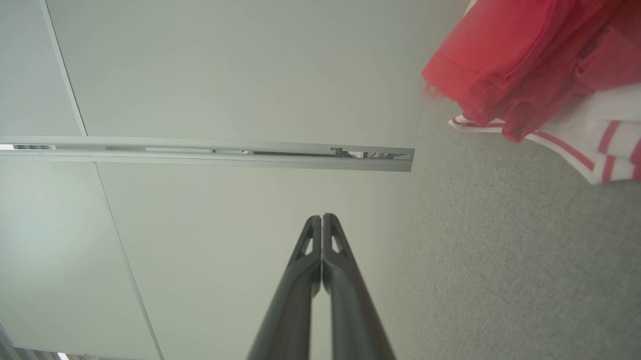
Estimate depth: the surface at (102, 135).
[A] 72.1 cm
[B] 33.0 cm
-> A
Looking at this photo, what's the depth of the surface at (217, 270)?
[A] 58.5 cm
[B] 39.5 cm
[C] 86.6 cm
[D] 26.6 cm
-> C
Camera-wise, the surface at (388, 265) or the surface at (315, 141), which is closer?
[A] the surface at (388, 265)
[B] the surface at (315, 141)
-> B
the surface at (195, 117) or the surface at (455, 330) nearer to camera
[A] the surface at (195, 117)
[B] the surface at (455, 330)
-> B
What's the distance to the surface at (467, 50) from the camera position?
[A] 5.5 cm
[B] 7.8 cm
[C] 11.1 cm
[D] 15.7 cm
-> D
